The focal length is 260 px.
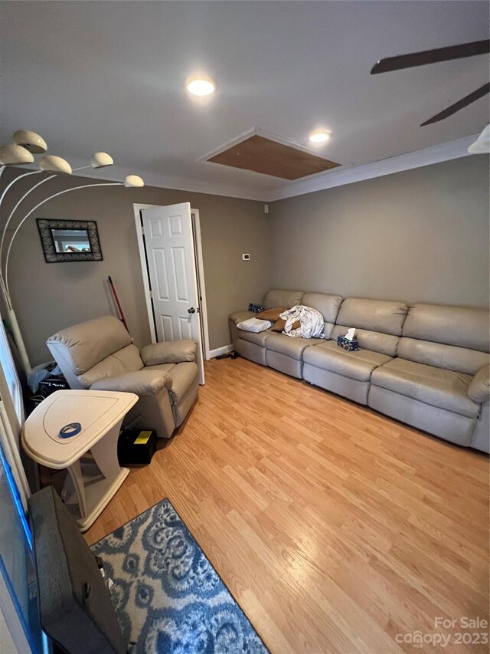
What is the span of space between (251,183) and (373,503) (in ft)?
12.2

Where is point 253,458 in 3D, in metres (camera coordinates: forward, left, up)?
(2.02, -0.06, -1.04)

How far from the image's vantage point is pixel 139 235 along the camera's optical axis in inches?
120

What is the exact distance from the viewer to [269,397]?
286 centimetres

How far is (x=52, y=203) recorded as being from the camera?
244 cm

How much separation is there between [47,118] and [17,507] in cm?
223

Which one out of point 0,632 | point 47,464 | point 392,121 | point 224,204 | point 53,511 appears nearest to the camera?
point 0,632

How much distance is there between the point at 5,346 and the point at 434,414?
3367 mm

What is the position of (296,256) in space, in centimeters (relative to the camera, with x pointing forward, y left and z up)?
(402, -81, 111)

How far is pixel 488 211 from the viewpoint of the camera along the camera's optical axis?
2305 millimetres

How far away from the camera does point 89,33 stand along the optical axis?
106 cm

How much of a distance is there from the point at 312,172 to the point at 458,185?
1.48 m

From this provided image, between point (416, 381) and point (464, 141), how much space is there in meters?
2.17

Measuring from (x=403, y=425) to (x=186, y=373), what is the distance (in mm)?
2065

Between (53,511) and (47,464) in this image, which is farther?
(47,464)

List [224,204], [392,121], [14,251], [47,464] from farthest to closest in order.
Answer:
[224,204], [14,251], [392,121], [47,464]

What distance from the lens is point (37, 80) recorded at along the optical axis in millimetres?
1320

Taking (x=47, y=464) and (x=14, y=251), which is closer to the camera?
(x=47, y=464)

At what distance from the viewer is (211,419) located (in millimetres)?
2523

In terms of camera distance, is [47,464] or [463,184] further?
[463,184]

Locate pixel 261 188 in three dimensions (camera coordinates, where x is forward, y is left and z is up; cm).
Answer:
(390, -25, 210)

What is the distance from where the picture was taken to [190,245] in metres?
2.77

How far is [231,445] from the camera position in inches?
85.4
